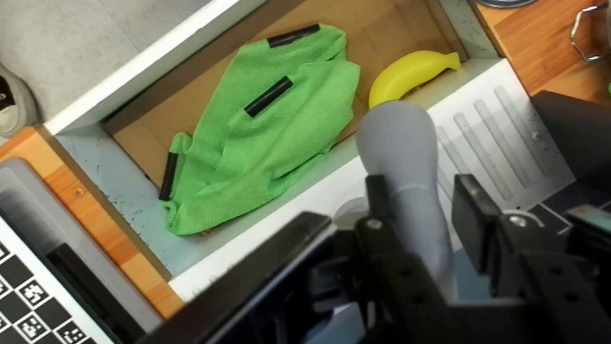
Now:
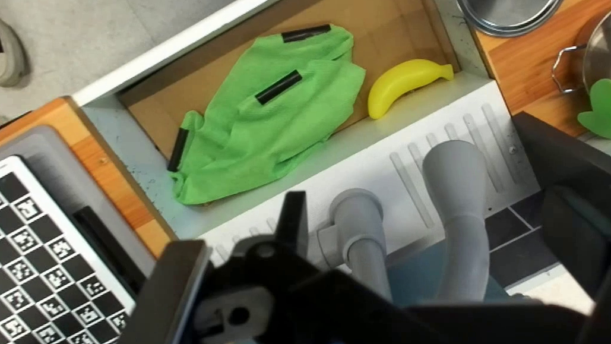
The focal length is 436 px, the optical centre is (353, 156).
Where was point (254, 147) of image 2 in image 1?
[248, 164]
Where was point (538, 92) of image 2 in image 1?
[558, 66]
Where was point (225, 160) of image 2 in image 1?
[220, 182]
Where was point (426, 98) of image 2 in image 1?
[432, 92]
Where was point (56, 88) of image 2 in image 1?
hidden
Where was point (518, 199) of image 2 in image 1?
[550, 194]
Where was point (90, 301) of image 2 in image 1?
out of view
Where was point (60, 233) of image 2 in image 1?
[31, 275]
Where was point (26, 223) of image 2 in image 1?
out of view
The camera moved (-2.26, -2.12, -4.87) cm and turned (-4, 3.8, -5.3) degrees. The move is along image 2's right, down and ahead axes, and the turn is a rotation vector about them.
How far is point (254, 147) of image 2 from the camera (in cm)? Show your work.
Same point in image 1: (248, 164)
Lens distortion: small
With the camera's turn undone = (248, 164) rotated by (4, -3.8, 5.3) degrees = (218, 122)
Disparity in x = 218 - 254 = -36 px
Pixels from centre = 218 - 353 = -135 px
Depth = (focal length × move right - pixels from centre × move ahead) / disparity = (436 × (-2.26) - (-135) × (-4.87)) / (-36) = (-985.36 - 657.45) / (-36) = -1642.81 / (-36) = 45.6 cm
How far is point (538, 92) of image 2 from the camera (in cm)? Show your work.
Same point in image 1: (558, 66)
Lens distortion: small
With the camera's turn undone = (558, 66) rotated by (4, -3.8, 5.3) degrees = (535, 55)
Disparity in y = 55 - 92 = -37 px
Pixels from centre = 55 - 156 = -101 px
Depth = (focal length × move down - pixels from centre × move ahead) / disparity = (436 × (-2.12) - (-101) × (-4.87)) / (-37) = (-924.32 - 491.87) / (-37) = -1416.19 / (-37) = 38.3 cm
